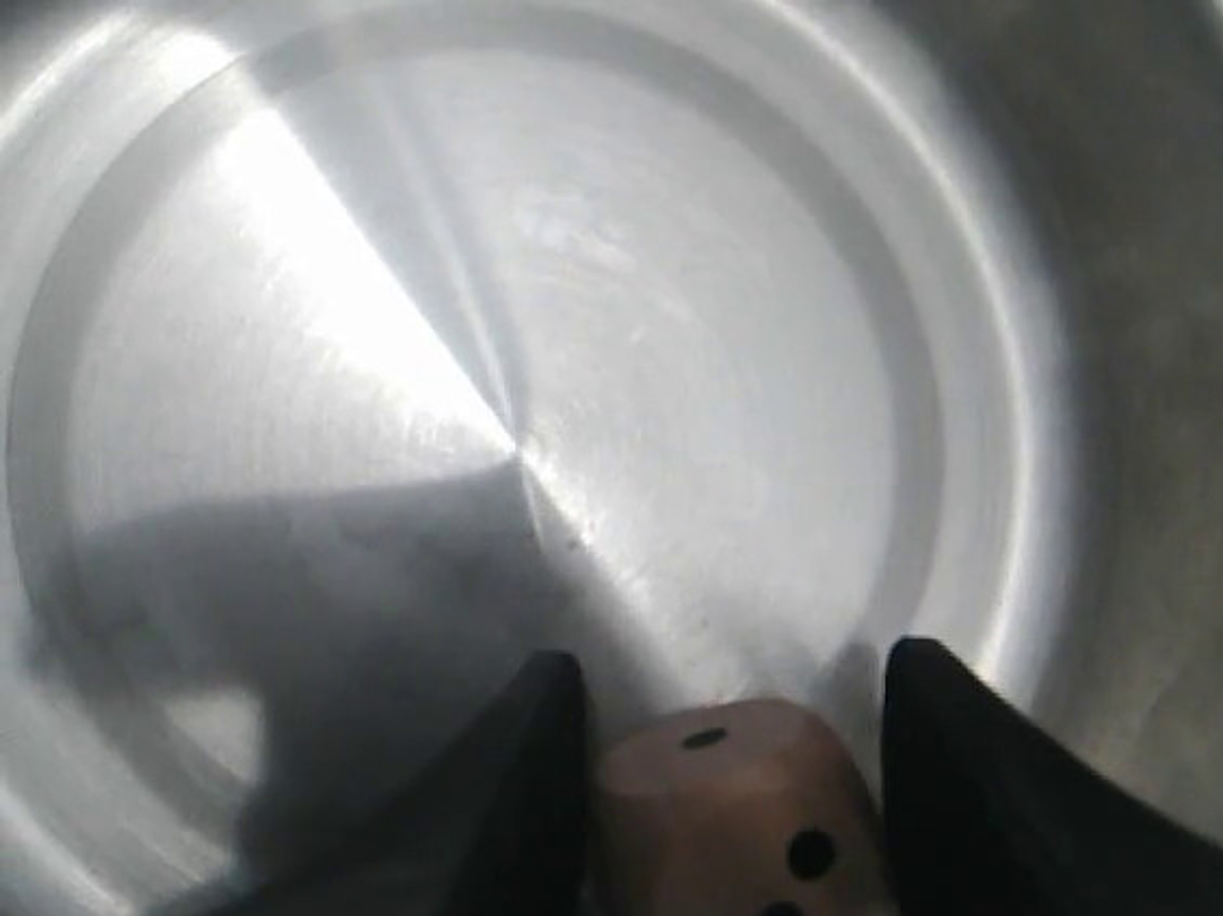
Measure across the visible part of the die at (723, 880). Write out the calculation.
Real span: about 2.7 cm
Endpoints: (616, 905), (879, 844)
Span in the image = sqrt((879 - 616)^2 + (905 - 844)^2) = 270 px
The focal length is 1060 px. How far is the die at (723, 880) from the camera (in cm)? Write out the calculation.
Distance from the camera = focal length * real span / span in the image = 1060 * 2.7 / 270 = 10.6 cm
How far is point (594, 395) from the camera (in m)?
0.14
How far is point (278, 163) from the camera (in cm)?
13.1
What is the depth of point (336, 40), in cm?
13.2
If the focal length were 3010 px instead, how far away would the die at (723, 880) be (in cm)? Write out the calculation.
Distance from the camera = focal length * real span / span in the image = 3010 * 2.7 / 270 = 30.1 cm
